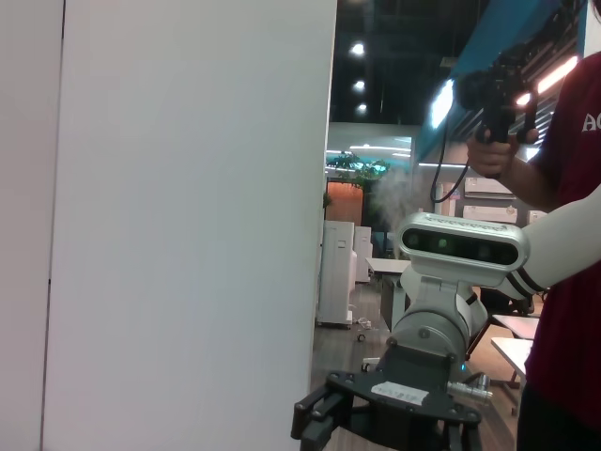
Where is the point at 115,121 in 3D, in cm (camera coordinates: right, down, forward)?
(-25.4, -15.1, 81.9)

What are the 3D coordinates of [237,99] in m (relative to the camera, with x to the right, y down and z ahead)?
(-0.079, -0.177, 0.788)

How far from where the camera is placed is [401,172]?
680.6cm

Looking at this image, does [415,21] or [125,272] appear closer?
[125,272]

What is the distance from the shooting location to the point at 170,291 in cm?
81.5

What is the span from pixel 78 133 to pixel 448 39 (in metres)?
5.798

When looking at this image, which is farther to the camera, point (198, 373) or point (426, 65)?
point (426, 65)

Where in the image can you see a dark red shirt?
(572, 329)

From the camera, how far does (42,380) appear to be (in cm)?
85.3

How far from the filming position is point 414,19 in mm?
5822

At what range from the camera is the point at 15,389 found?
80.7cm

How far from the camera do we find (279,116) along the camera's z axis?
77.9 centimetres

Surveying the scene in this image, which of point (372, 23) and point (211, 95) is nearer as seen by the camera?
point (211, 95)

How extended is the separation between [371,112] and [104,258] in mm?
6242

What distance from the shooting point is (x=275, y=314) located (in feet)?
2.590

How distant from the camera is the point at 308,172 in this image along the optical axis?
0.775 meters

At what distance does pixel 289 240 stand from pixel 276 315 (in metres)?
0.106

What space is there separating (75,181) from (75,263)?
0.119 metres
